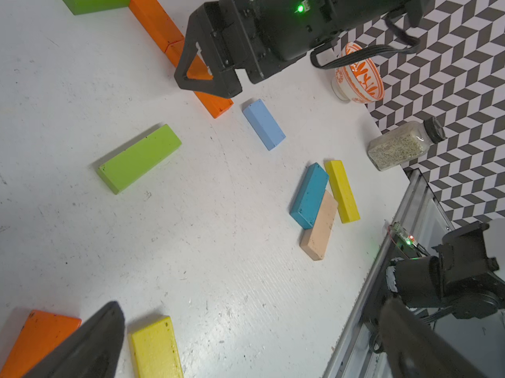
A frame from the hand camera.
<question>Compute the lateral displacement of the orange strip at pixel (48, 329) from the center of the fingertips. Measure in inches.</question>
<answer>About 4.7 in left, I think.</answer>
<question>Camera frame question: should the TCP go up or down to point at the orange strip at pixel (48, 329)?</question>
<answer>The answer is down.</answer>
<question>What's the remaining forward stroke to the long blue block at pixel (303, 213)? Measure in inches.</question>
<answer>8.0 in forward.</answer>
<question>Tell me how far into the scene the orange strip at pixel (48, 329) sits, measured from the camera. Measure in inches.</question>
<answer>Depth: 6.4 in.</answer>
<question>How far must I translate sideways so my jaws align with the pale blue block at pixel (256, 112)? Measure in inches.</question>
<answer>Probably 0.8 in right.</answer>
<question>Please report the distance between the fingertips and the green block at pixel (148, 152). Measure in inches.</question>
<answer>Estimated at 7.0 in.</answer>
<question>Give the along-axis distance from the fingertip plane to the pale blue block at pixel (256, 112). Measure in inches.</question>
<answer>About 10.5 in, forward only.</answer>
<question>Could you work out how far sideways the hand needs to shift to line up with the long blue block at pixel (303, 213)? Measure in inches.</question>
<answer>Best guess: 3.0 in right.</answer>
